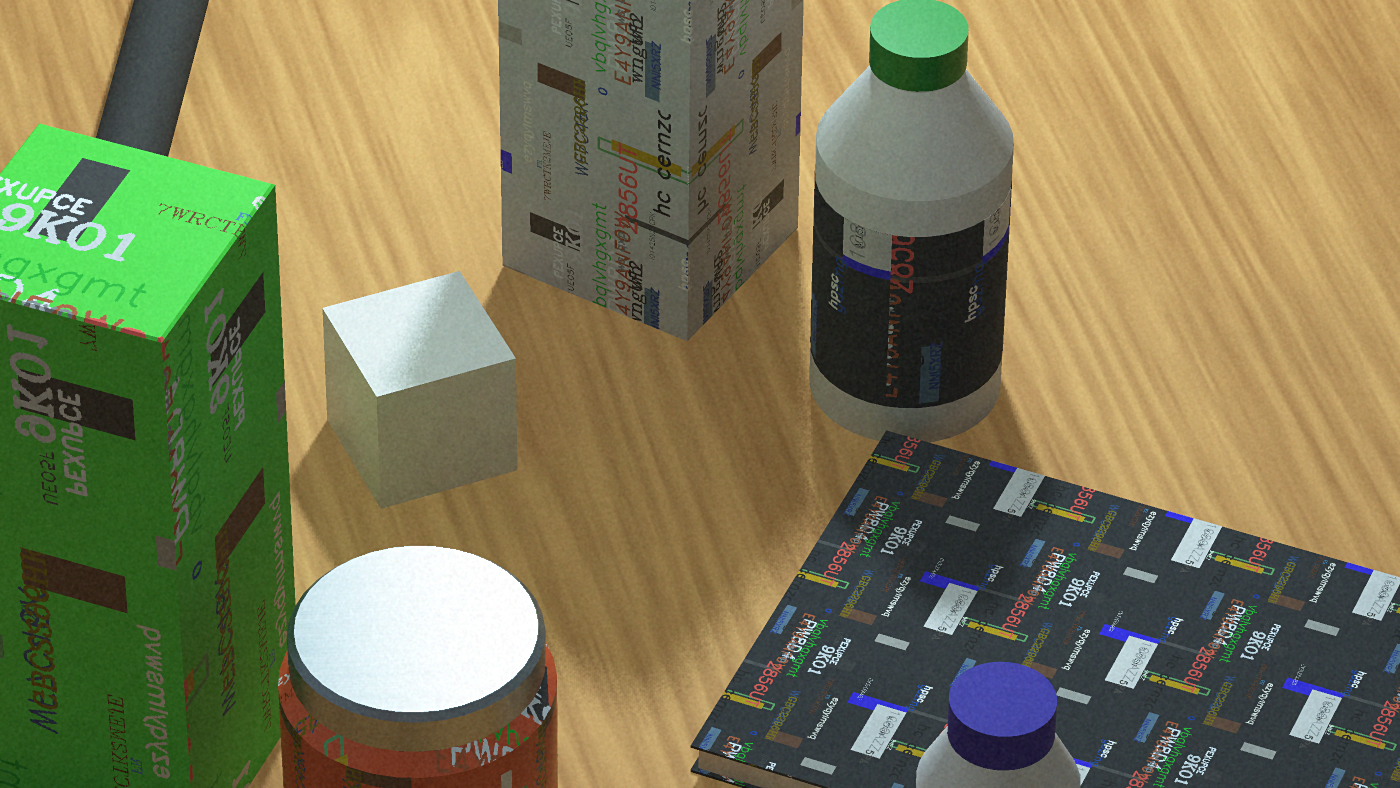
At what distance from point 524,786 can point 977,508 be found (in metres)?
0.244

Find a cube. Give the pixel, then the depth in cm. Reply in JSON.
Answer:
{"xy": [420, 389], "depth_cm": 184.0}

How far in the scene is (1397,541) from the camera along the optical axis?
185.7cm

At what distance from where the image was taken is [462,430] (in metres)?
1.858

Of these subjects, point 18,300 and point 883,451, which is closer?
point 18,300

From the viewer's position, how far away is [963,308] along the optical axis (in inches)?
73.20

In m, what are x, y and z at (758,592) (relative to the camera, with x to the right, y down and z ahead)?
(0.018, 0.061, 1.837)

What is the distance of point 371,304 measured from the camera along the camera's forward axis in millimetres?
1868

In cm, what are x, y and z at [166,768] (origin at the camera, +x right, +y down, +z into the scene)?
(-15.3, 10.8, 172.1)

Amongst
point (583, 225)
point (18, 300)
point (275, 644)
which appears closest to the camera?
point (18, 300)

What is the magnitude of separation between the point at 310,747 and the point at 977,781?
0.605ft

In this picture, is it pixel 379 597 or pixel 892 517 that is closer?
pixel 379 597

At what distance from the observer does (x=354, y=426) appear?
1.868 meters

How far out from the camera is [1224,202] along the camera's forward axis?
1.983 meters

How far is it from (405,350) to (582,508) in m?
0.075

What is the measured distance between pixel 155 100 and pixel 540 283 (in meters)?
0.146

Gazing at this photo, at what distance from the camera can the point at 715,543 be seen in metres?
1.854

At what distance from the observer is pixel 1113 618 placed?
1.813 m
